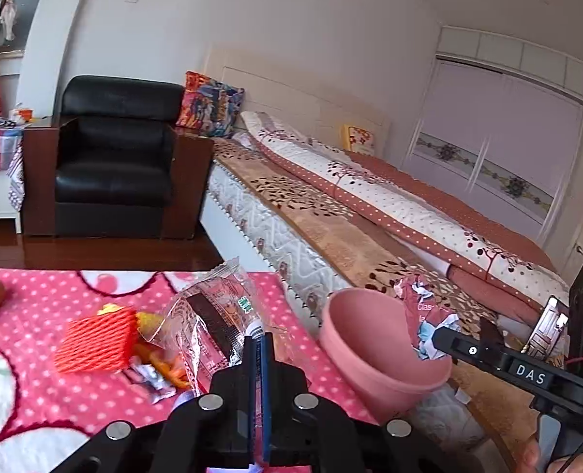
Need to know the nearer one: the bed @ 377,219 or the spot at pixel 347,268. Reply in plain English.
Of the bed @ 377,219 and the spot at pixel 347,268, the lower depth value goes to the spot at pixel 347,268.
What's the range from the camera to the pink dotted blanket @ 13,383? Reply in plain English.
The pink dotted blanket @ 13,383 sits 158 mm from the camera.
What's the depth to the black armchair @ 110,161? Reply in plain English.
Seen from the camera, the black armchair @ 110,161 lies at a depth of 1211 mm.
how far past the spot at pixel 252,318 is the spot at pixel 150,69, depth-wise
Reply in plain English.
From the viewpoint, the spot at pixel 150,69 is farther than the spot at pixel 252,318 by approximately 1394 mm.
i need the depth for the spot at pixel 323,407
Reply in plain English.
From the lens, the spot at pixel 323,407 is about 73 mm away.
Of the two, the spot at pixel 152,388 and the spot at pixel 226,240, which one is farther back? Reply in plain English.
Given the spot at pixel 152,388 and the spot at pixel 226,240, the farther one from the lens is the spot at pixel 226,240.
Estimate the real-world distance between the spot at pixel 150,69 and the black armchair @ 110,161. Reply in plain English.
Going straight from the spot at pixel 150,69 to the black armchair @ 110,161 covers 785 mm.
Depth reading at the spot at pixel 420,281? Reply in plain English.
The spot at pixel 420,281 sits 244 mm from the camera.
